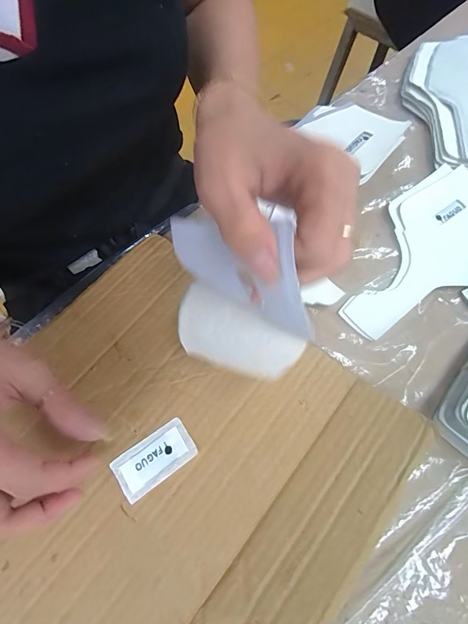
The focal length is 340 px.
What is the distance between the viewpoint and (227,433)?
9.91 inches

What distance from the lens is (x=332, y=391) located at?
0.261 metres

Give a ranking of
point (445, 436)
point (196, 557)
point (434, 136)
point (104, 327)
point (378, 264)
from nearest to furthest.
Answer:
point (196, 557)
point (445, 436)
point (104, 327)
point (378, 264)
point (434, 136)

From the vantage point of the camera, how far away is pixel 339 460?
0.237m

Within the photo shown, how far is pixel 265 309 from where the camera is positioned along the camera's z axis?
0.198 metres

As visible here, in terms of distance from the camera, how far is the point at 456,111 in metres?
0.360

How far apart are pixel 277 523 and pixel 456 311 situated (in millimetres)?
221

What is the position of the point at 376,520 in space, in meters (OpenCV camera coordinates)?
(0.090, 0.131, 0.215)

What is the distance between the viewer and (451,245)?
0.310 metres

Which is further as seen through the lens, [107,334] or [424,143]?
[424,143]

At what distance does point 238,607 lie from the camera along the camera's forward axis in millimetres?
207

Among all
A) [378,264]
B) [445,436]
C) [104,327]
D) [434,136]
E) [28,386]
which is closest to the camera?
[28,386]

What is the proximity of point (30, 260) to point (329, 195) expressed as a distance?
10.36 inches

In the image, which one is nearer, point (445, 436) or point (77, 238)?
point (445, 436)

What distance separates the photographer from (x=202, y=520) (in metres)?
0.229

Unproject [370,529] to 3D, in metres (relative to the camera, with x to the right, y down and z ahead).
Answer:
(0.085, 0.136, 0.214)

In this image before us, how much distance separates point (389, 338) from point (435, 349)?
3.6 centimetres

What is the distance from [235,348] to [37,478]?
0.421ft

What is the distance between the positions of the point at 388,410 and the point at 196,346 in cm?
14.6

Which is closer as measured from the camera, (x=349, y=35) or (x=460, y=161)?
(x=460, y=161)

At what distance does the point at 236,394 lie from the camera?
261 mm

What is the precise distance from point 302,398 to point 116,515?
152 millimetres

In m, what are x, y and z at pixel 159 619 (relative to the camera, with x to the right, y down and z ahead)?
(-0.045, 0.187, 0.208)
